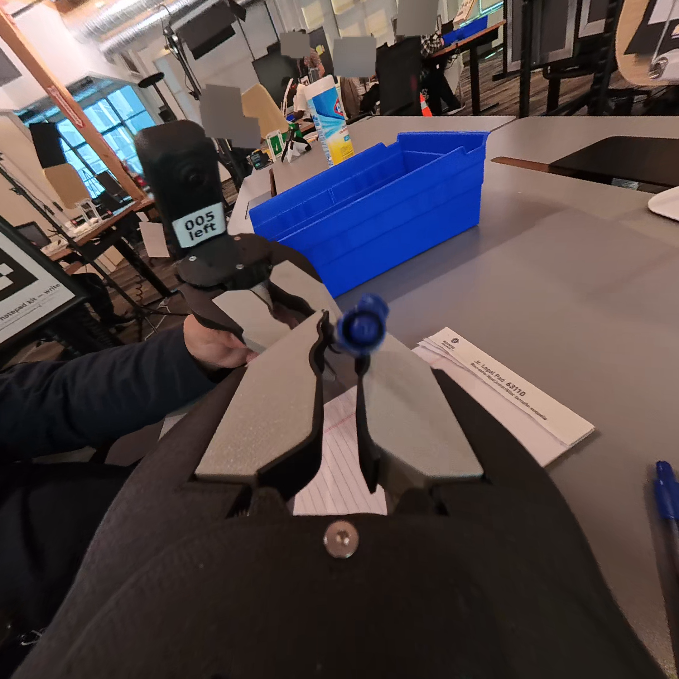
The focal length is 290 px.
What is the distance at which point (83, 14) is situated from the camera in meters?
4.047

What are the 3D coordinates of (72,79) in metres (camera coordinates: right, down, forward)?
(-3.828, -3.730, 4.135)

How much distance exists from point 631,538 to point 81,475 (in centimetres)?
50.4

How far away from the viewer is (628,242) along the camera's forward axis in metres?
0.267

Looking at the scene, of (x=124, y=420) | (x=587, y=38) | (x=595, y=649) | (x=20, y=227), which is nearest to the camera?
(x=595, y=649)

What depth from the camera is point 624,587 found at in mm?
126

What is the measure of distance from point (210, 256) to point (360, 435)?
207mm

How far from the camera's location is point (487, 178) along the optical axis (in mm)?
471

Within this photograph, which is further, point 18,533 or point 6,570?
point 18,533

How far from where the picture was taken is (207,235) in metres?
0.233

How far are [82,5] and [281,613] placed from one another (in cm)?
707.7

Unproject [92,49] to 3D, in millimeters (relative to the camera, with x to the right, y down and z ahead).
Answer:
(-3820, -4488, 4460)

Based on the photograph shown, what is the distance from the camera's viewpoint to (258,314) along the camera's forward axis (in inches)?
7.57

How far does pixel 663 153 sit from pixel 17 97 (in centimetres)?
715.7

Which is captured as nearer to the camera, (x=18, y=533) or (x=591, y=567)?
(x=591, y=567)

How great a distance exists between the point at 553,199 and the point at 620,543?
378 millimetres

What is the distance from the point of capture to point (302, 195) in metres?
0.474

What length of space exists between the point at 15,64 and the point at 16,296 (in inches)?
243.36

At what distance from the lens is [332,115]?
0.782 m

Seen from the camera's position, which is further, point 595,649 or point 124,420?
point 124,420

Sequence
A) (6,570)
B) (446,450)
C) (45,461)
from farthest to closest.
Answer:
(45,461)
(6,570)
(446,450)

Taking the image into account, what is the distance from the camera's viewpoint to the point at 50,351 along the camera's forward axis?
9.018ft

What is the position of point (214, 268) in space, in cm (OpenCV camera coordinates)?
(-9.5, -5.5, 21.9)
